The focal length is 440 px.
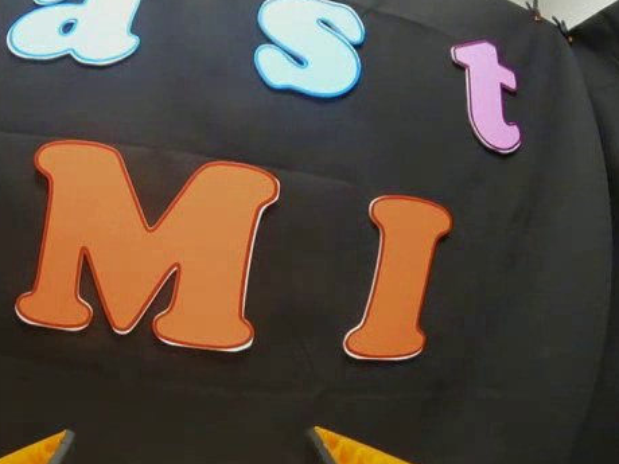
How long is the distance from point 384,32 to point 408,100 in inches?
6.01

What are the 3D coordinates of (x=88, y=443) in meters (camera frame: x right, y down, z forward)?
(-0.316, 0.372, 0.518)

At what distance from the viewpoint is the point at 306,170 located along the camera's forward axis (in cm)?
63.6

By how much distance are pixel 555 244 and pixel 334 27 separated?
652mm

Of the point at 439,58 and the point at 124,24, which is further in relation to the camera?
the point at 439,58

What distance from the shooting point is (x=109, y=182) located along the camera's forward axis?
20.99 inches

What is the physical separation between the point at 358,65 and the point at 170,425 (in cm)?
72.1

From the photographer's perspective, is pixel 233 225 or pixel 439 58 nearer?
pixel 233 225

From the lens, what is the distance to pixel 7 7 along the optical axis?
0.517 metres

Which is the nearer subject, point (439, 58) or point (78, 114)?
point (78, 114)

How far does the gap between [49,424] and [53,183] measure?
1.374 ft

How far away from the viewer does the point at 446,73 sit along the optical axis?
750mm

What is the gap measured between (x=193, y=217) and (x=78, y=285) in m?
0.194

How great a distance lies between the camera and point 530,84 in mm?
841

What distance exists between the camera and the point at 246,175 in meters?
0.598

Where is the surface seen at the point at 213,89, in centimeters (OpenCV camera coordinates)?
(-13.3, -24.4, 60.3)

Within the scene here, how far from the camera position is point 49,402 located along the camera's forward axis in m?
0.500

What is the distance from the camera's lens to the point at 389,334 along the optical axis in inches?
26.64

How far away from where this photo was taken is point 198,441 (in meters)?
0.574

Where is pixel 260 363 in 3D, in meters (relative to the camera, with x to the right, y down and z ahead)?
(-0.065, 0.219, 0.603)

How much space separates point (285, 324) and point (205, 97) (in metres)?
0.399
